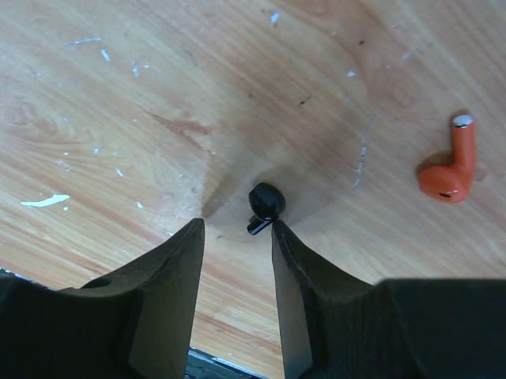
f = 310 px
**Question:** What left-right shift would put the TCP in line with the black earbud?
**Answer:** 0.5 in right

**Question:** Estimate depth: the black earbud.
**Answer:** Approximately 5.3 in

